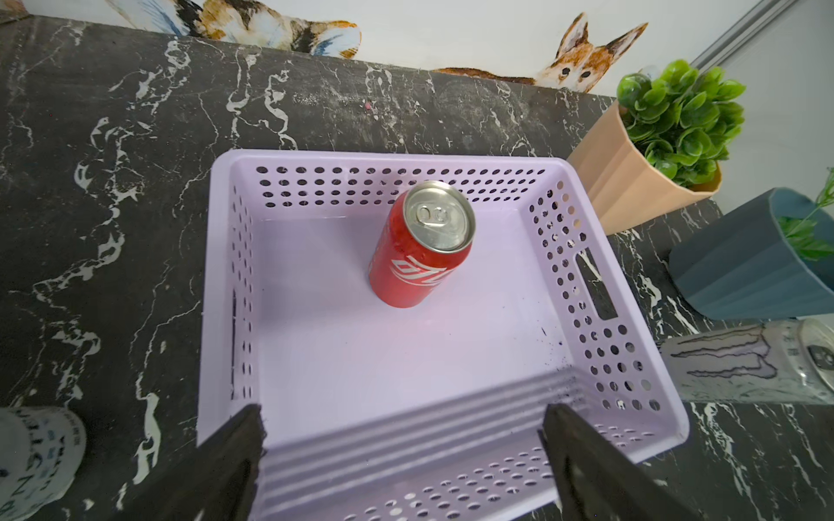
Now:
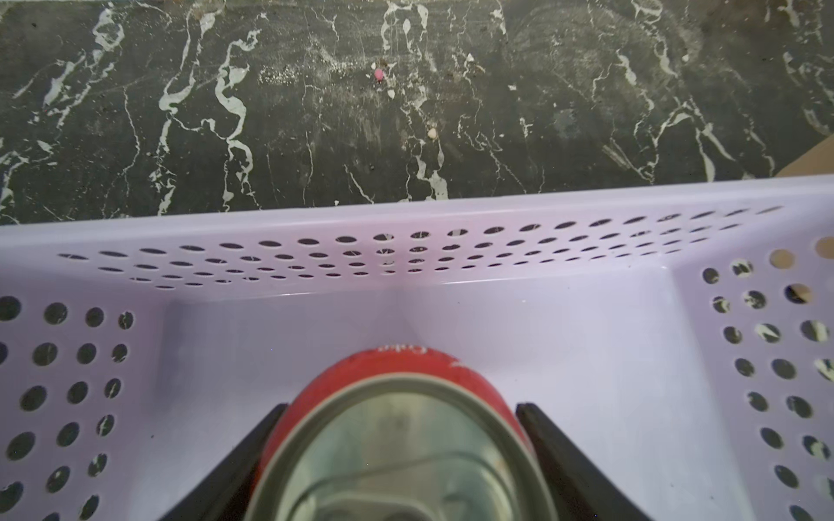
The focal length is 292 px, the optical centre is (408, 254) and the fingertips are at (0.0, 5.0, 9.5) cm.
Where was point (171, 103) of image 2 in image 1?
[235, 107]
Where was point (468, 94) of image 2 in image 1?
[418, 122]
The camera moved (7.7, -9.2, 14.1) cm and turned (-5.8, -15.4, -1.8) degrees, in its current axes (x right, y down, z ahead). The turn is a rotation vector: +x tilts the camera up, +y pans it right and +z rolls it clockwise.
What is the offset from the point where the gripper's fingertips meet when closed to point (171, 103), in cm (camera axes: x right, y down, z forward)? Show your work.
In image 1: (235, 107)
Lens distortion: small
Without the rotation = (235, 107) rotated by (5.8, 15.4, 1.8) degrees = (327, 83)
Shift in x = 327 - 171 = 156 px
Pixels from centre = 327 - 408 = -81 px
Depth = (focal length · move right - pixels from centre · move ahead) / shift = (292 · 7.7 - (-81) · 14.1) / 156 = (2248.4 - (-1142.1)) / 156 = 3390.5 / 156 = 21.7 cm
Right of the camera ≈ -17.6 cm
Down from the camera ≈ -10.6 cm
From the fingertips = (right, down, depth) - fingertips = (-17.6, -10.6, 21.7) - (0.0, 5.0, 9.5) = (-17.6, -15.6, 12.2) cm
Is that point where the fingertips would close? no
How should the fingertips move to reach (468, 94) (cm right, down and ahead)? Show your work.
In image 1: (418, 122)
Lens distortion: small
Without the rotation = (418, 122) rotated by (5.8, 15.4, 1.8) degrees = (507, 78)
Shift in x = 507 - 468 = 39 px
Pixels from centre = 507 - 408 = 99 px
Depth = (focal length · move right - pixels from centre · move ahead) / shift = (292 · 7.7 - 99 · 14.1) / 39 = (2248.4 - 1395.9) / 39 = 852.5 / 39 = 21.9 cm
Right of the camera ≈ 4.5 cm
Down from the camera ≈ -11.3 cm
From the fingertips = (right, down, depth) - fingertips = (4.5, -11.3, 21.9) - (0.0, 5.0, 9.5) = (4.5, -16.3, 12.4) cm
Is that point where the fingertips would close? no
